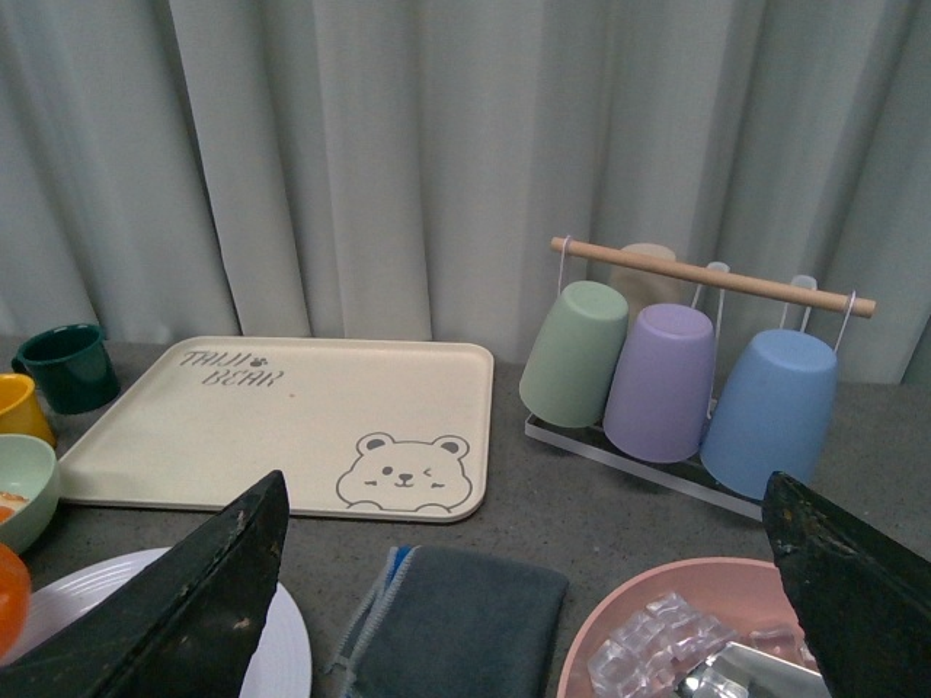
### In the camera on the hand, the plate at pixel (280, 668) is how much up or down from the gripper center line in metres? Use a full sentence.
The gripper's vertical error to the plate at pixel (280, 668), expressed in its own frame, is 0.268 meters down.

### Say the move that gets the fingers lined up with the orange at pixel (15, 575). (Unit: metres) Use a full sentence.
Before approaching the orange at pixel (15, 575), the arm must first move 0.286 meters left and 0.224 meters down.

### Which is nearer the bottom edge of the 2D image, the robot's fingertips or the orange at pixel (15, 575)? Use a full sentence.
The orange at pixel (15, 575) is closer to the bottom edge than the robot's fingertips.

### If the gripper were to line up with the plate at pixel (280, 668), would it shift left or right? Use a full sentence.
Measured against the claw, the plate at pixel (280, 668) lies left.

